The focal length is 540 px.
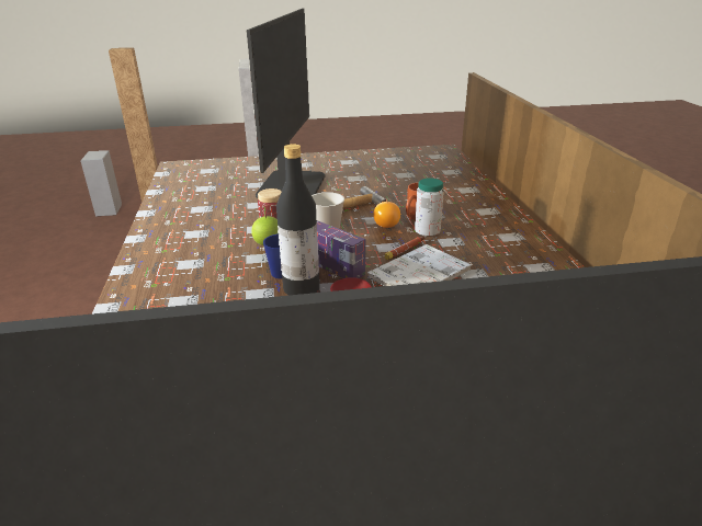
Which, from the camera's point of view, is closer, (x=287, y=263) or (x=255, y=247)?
(x=287, y=263)

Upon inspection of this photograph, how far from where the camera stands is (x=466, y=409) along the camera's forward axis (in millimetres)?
683

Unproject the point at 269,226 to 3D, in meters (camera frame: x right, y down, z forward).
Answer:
(-0.189, -0.085, 1.241)

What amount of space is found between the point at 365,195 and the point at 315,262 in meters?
0.461

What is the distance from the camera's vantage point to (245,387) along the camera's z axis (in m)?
0.609

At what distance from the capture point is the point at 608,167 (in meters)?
1.121

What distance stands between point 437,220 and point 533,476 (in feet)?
2.173

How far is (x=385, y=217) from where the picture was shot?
1.321 m

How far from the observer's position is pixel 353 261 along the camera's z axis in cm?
111.2

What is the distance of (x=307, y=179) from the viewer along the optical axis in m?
1.631

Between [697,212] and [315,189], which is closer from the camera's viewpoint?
[697,212]

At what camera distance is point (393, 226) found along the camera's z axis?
1349 millimetres

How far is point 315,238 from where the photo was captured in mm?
1047

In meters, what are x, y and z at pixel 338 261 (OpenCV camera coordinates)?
(-0.027, -0.003, 1.140)

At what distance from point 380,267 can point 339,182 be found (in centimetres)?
54.3

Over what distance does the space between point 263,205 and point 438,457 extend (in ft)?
2.527

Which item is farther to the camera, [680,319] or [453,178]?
[453,178]
